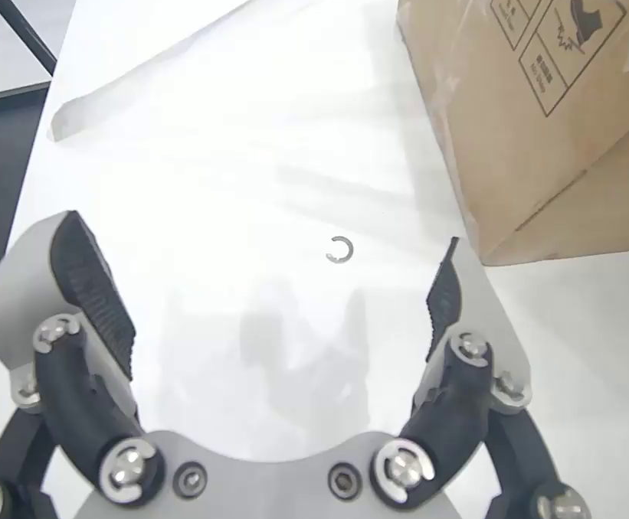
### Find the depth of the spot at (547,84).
0.146 m.

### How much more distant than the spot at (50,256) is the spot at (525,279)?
0.151 m.

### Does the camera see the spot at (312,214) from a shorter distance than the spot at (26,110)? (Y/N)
Y.

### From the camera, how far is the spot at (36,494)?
0.069 m.

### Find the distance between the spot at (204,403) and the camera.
0.213 m.

